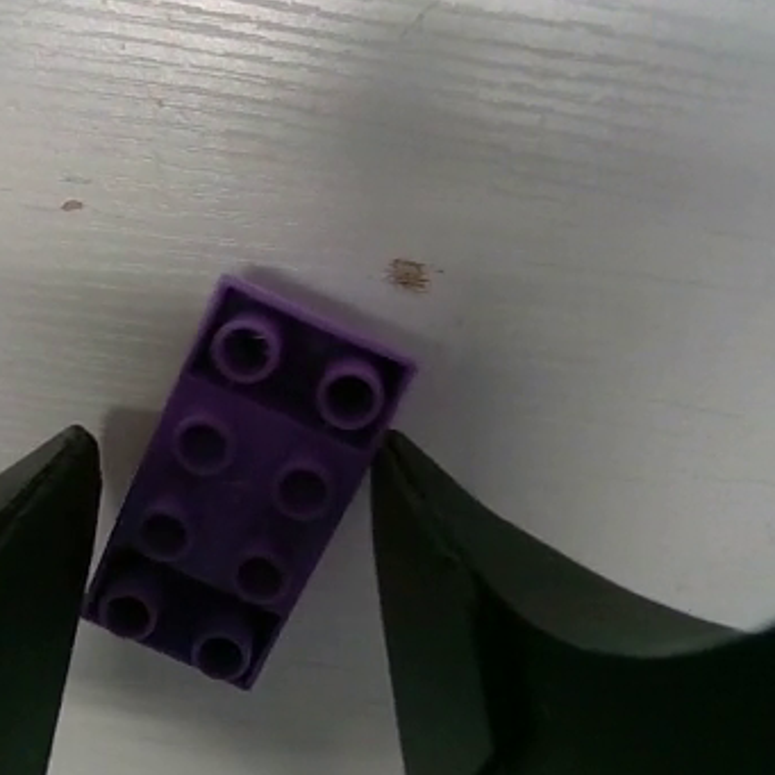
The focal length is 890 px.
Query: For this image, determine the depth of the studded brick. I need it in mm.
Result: 135 mm
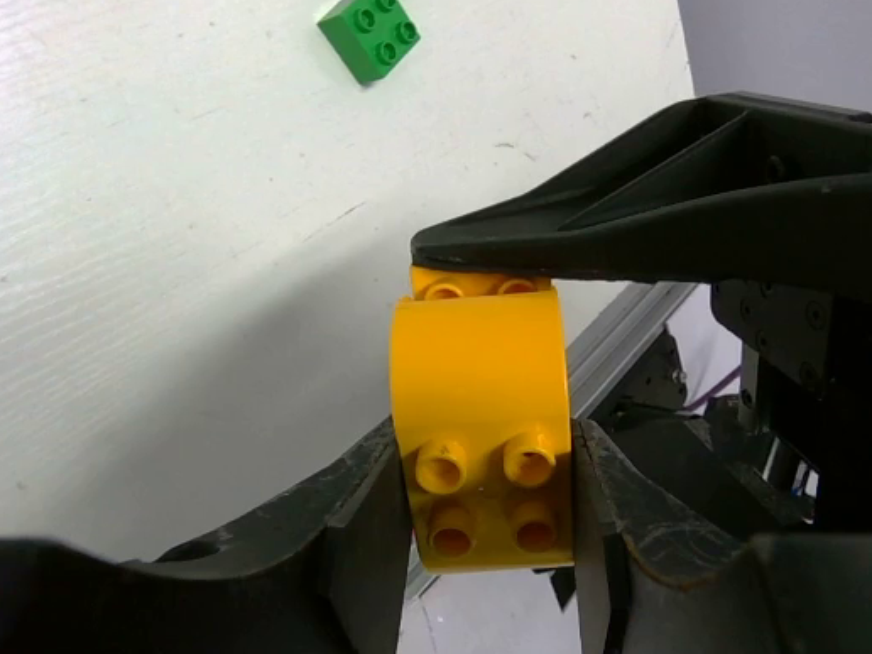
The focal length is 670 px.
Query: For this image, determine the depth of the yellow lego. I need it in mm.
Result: 123 mm
